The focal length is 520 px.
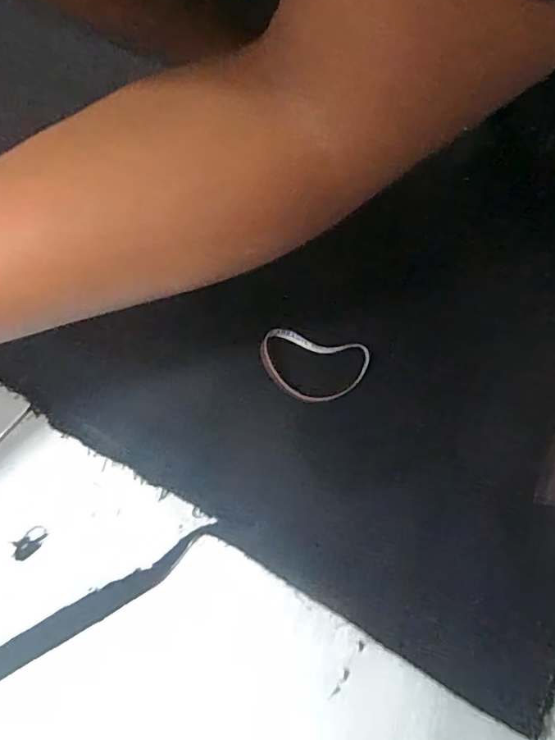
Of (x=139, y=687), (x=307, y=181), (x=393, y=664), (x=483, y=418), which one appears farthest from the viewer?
(x=483, y=418)

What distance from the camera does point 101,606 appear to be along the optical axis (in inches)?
11.78

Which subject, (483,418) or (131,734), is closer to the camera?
(131,734)

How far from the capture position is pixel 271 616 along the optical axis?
0.979 ft

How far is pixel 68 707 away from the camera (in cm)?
30.2

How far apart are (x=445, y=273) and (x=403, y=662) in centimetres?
25.3

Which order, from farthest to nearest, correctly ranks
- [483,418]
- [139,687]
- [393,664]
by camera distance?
[483,418]
[139,687]
[393,664]

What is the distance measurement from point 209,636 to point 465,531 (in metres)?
0.165

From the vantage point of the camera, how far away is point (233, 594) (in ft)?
1.016

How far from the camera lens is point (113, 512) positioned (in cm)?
33.1

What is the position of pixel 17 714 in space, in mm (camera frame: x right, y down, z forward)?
(-143, 190, 299)

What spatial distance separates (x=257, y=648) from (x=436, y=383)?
203 mm

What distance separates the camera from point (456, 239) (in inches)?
14.76

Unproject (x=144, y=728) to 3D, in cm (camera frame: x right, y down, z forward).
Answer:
(-7.2, 19.7, 29.3)

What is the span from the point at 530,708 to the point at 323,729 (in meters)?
0.104

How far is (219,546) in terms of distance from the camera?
317mm

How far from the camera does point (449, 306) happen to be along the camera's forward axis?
0.371 metres

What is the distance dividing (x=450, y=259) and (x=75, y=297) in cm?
27.2

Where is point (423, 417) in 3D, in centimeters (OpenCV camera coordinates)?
(10.1, 3.3, 35.2)

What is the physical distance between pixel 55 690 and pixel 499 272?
0.392 m

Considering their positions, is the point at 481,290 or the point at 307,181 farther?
the point at 481,290

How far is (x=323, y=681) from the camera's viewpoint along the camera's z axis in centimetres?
27.5

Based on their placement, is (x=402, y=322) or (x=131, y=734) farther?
(x=402, y=322)
